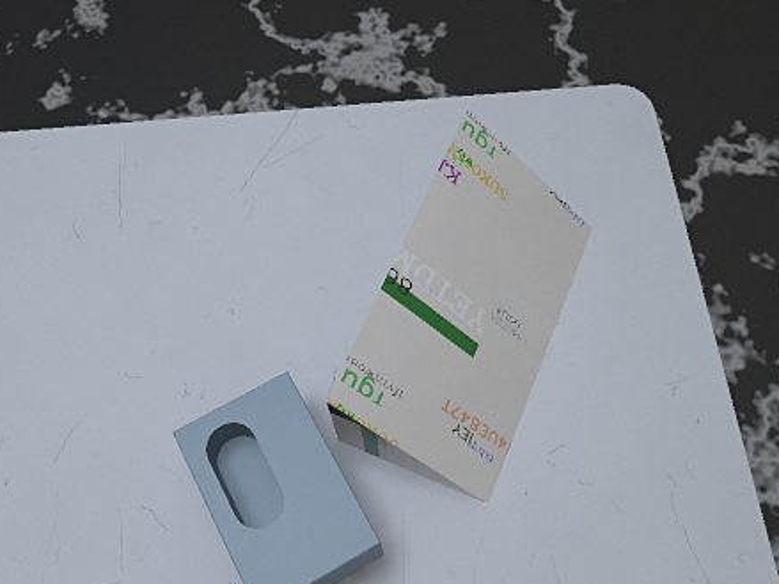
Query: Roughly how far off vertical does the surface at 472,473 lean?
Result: Roughly 50°.
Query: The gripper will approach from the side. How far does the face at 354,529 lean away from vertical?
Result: Roughly 90°.
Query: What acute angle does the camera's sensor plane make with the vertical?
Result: Roughly 65°.
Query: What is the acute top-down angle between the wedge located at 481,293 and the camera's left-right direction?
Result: Roughly 66°.
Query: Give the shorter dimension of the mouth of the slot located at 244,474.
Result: Roughly 19mm.
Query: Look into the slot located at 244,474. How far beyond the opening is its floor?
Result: Roughly 19mm.
